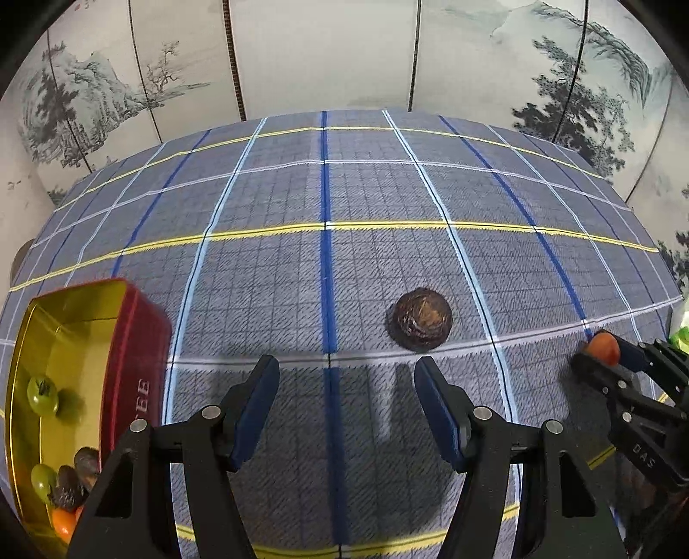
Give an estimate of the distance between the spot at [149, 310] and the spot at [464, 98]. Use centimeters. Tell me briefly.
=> Between the spot at [149, 310] and the spot at [464, 98], the distance is 85.8 centimeters.
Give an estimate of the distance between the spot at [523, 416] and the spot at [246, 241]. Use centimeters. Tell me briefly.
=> Between the spot at [523, 416] and the spot at [246, 241], the distance is 23.2 centimeters.
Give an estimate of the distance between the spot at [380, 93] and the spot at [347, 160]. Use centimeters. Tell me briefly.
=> Between the spot at [380, 93] and the spot at [347, 160], the distance is 54.3 centimeters.
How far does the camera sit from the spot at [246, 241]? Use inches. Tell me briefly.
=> From the lens, the spot at [246, 241] is about 7.8 inches away.
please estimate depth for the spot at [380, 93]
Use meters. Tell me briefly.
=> In camera coordinates, the spot at [380, 93] has a depth of 0.596 meters.
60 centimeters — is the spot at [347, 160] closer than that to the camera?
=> yes
